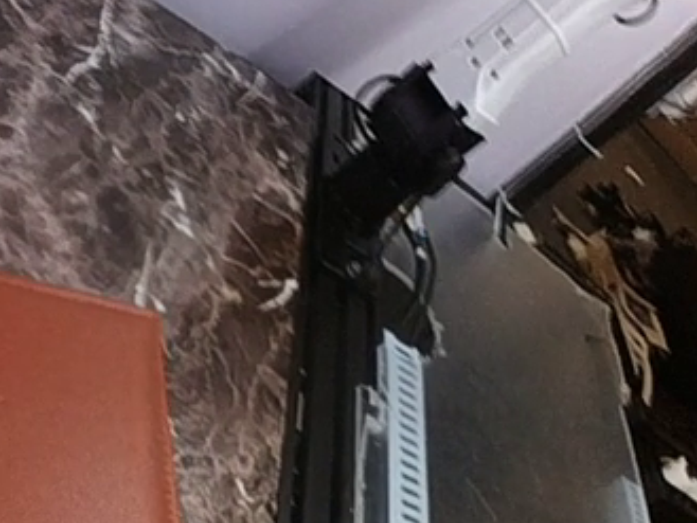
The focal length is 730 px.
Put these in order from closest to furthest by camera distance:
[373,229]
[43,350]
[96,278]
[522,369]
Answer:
[43,350] → [96,278] → [373,229] → [522,369]

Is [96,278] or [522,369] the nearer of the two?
[96,278]

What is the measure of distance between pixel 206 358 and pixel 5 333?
0.651 feet

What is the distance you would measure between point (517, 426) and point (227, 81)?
1.366 feet

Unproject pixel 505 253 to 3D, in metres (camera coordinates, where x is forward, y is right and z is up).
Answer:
(0.861, 0.188, 0.010)

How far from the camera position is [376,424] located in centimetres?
50.7

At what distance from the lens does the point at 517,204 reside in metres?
0.911

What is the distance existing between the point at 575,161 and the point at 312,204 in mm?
396

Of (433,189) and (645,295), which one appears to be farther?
(645,295)

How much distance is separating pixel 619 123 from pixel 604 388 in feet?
1.036

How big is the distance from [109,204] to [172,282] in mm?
67

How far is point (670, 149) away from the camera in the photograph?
4.203 meters

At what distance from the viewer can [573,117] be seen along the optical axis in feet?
2.757

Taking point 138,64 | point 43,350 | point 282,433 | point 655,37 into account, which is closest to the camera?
point 43,350

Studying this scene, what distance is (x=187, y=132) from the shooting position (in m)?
0.566

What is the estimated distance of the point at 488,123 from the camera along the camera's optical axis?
558 millimetres

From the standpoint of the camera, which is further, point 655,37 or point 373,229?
point 655,37

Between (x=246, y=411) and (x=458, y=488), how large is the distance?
0.635 ft

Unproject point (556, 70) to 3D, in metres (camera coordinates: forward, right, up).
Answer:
(0.800, 0.242, 0.218)

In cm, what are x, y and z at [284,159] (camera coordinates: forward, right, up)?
(64.4, -5.6, 9.1)

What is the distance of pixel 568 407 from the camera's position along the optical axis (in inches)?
29.24

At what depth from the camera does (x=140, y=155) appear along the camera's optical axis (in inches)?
20.02

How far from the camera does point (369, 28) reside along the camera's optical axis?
772 millimetres
